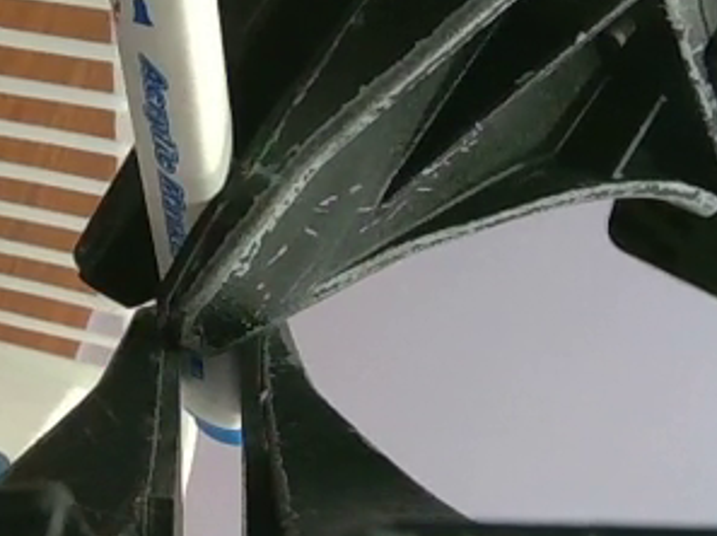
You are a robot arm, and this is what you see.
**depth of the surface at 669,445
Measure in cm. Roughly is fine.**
Approximately 68 cm.

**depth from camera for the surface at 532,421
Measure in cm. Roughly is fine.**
Around 70 cm.

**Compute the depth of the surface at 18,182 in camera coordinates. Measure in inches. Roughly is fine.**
It's 16 in away.

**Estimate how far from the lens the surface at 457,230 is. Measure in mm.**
153 mm.

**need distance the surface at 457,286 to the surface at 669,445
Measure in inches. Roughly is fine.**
Straight line: 7 in.

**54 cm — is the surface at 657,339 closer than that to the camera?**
nope

